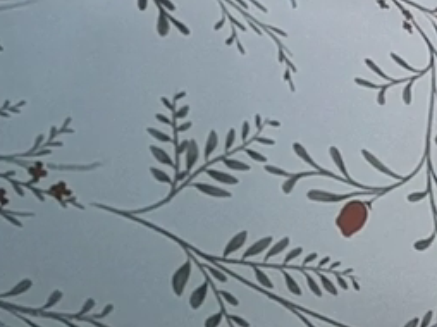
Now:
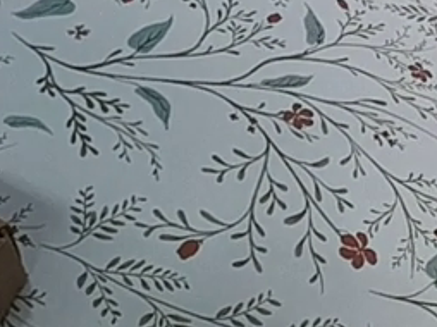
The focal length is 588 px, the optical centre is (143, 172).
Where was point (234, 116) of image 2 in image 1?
[383, 2]
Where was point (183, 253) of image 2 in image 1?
[345, 226]
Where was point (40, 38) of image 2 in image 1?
out of view
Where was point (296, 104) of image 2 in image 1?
out of view
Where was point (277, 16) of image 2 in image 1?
out of view
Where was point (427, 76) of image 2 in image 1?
out of view
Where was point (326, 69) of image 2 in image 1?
out of view
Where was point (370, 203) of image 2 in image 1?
out of view
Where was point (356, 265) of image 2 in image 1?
out of view
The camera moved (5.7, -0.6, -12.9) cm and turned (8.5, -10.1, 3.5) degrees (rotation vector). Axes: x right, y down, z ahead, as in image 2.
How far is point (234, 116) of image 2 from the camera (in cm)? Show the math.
Same point in image 1: (383, 2)
Lens distortion: too large to triangulate
Depth by eye: about 29.0 cm
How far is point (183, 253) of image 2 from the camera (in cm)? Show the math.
Same point in image 1: (345, 226)
Lens distortion: too large to triangulate
Depth by eye: about 25.4 cm
